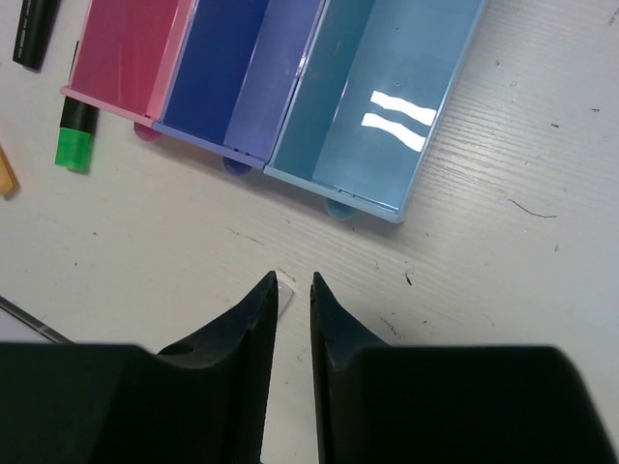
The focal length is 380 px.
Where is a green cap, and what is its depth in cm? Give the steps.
Position in the image: (73, 150)
Edges: (71, 169), (77, 131)
Size in pixels = √((77 - 71)² + (169 - 131)²) = 38 px
Real size ≈ 3.2 cm
Depth = focal length · real size / size in pixels = 380 · 3.2 / 38 = 32.0 cm
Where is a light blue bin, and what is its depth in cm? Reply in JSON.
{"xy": [385, 58], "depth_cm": 24.7}
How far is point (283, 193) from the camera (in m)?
0.273
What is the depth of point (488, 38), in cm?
23.2
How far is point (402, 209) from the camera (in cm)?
18.2
